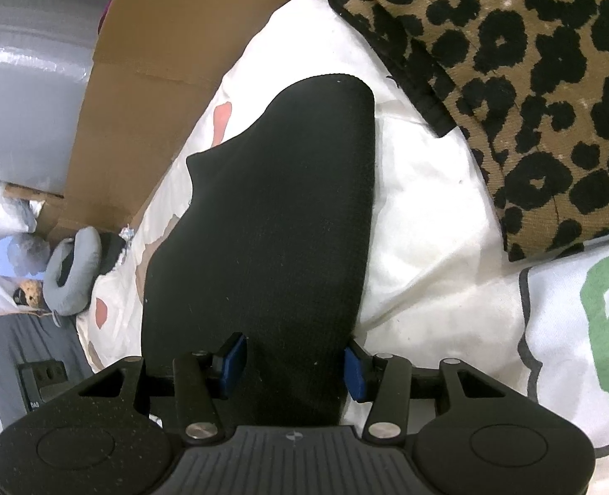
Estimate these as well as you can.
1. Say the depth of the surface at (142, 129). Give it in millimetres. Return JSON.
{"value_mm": 475}
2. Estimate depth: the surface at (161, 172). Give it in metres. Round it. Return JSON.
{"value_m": 0.61}
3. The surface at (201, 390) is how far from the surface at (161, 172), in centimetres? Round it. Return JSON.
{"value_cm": 64}
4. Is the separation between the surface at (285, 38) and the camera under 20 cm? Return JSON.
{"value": false}
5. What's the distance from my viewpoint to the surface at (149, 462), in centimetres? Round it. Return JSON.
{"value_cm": 4}
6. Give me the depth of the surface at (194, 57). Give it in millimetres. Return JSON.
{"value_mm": 342}
